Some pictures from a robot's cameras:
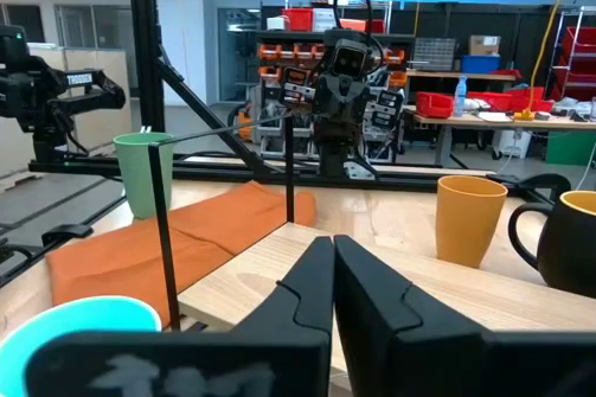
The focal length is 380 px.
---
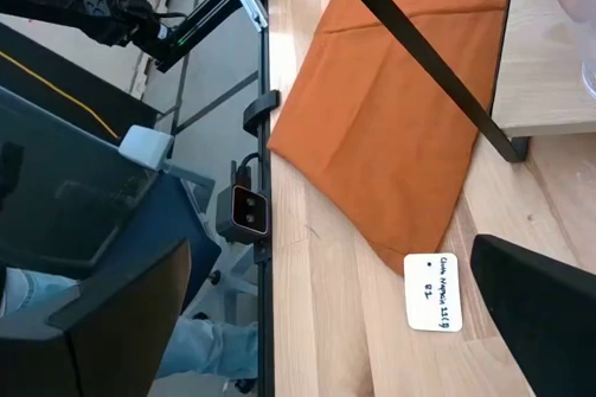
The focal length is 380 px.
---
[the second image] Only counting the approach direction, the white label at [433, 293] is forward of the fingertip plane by 11 cm.
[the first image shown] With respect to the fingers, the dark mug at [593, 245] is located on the right.
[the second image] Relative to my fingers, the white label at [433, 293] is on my right.
